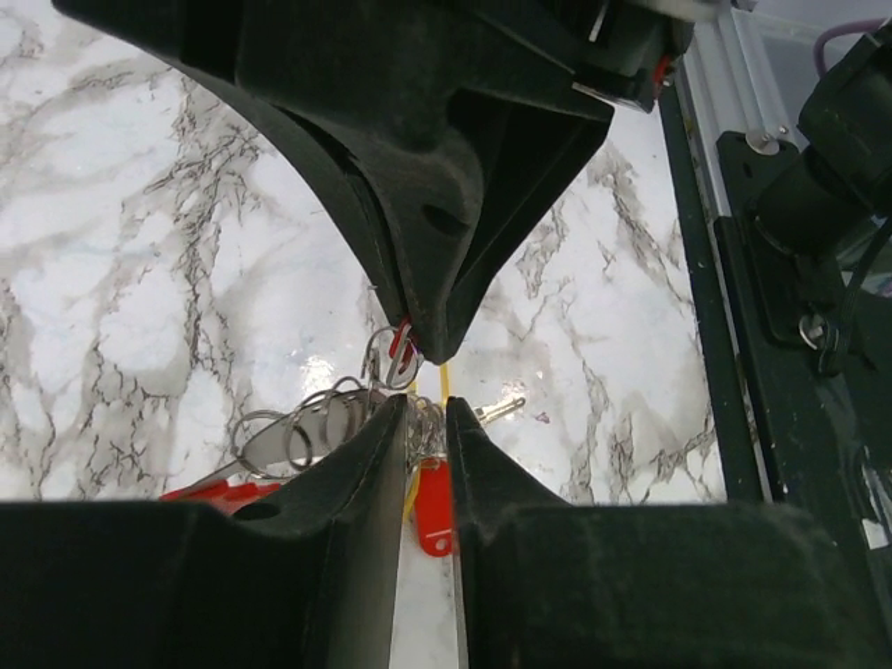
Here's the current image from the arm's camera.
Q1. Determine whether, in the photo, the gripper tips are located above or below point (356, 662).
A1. The gripper tips appear above point (356, 662) in the photo.

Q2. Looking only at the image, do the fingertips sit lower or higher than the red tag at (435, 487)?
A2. The fingertips are higher in the image.

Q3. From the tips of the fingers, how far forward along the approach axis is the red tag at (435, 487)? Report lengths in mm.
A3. 36 millimeters in the pointing direction.

